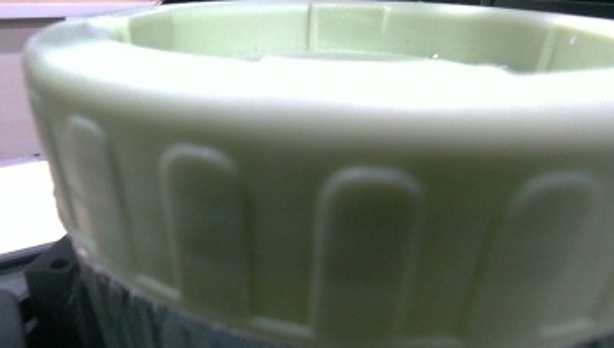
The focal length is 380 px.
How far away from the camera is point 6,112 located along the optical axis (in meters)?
1.134

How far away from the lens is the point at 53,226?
23.8 cm

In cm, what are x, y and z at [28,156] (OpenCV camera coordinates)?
(-94.0, -5.9, 121.9)

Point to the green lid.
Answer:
(341, 172)

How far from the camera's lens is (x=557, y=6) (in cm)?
26.2

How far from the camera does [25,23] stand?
3.523ft

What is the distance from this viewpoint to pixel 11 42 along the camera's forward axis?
1.073m

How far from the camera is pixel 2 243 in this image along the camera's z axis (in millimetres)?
219

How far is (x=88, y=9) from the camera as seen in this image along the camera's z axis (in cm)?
114.1

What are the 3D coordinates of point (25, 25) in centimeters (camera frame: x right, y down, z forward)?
(-83.7, -44.2, 107.6)

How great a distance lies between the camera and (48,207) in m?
0.258
